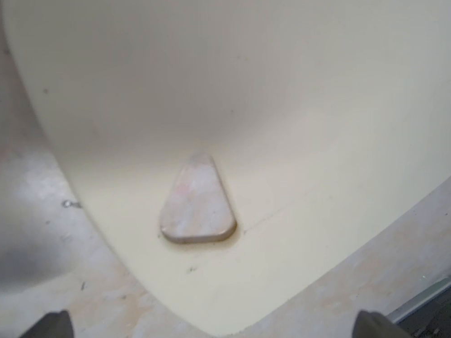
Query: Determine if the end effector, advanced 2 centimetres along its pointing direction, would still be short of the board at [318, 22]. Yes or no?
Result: Yes
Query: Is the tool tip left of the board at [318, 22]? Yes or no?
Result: Yes
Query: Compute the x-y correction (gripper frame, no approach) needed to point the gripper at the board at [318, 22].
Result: 3.6 centimetres to the right and 7.7 centimetres up
